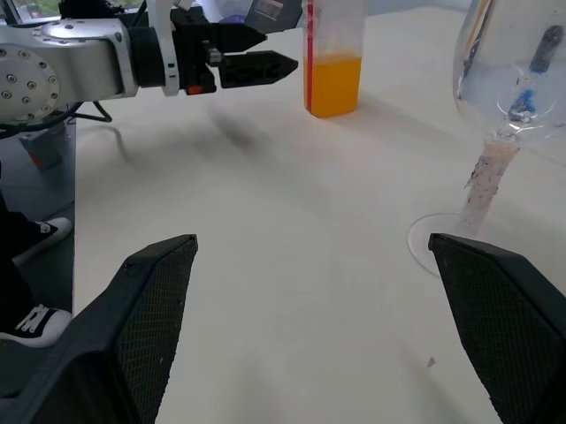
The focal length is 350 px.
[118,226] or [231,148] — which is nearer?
[118,226]

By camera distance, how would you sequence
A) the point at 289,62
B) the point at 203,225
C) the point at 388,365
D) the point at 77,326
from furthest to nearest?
the point at 289,62
the point at 203,225
the point at 388,365
the point at 77,326

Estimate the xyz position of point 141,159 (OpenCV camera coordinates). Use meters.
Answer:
(-0.135, -0.053, 0.344)

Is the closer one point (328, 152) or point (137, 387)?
point (137, 387)

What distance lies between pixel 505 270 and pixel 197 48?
303 mm

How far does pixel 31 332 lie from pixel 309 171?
0.99 metres

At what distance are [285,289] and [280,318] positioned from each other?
2.1 centimetres

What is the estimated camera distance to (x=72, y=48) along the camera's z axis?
10.54 inches

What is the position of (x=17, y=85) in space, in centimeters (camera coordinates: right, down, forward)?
(-19.4, -9.5, 25.7)

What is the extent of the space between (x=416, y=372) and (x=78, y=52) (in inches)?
12.57

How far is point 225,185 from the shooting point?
0.30 m

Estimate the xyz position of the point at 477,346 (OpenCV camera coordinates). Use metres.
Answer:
(0.046, 0.031, 0.080)

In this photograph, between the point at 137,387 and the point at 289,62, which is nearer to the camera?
the point at 137,387

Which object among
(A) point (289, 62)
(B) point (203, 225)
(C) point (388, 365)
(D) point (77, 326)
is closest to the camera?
(D) point (77, 326)

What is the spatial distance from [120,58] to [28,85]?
71mm

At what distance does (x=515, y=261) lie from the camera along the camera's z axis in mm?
74

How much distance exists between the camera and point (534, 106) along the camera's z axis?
0.16 metres

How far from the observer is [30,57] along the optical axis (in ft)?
0.84

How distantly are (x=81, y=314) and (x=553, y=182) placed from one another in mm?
334

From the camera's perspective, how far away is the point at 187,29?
29.2 centimetres

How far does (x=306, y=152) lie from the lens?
1.105 ft

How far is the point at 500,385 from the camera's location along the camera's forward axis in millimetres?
72

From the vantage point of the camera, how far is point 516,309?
67 millimetres
